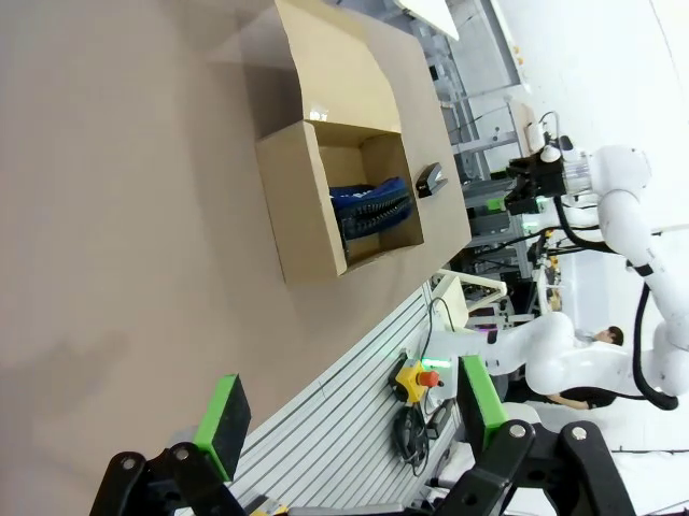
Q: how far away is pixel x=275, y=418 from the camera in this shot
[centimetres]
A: 61.5 centimetres
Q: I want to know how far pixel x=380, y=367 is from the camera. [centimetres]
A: 87.9 centimetres
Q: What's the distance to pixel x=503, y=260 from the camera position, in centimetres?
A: 261.6 centimetres
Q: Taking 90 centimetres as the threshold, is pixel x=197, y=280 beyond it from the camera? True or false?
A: False
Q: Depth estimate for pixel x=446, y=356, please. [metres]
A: 0.973 metres
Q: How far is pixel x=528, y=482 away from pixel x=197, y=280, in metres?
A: 0.361 metres
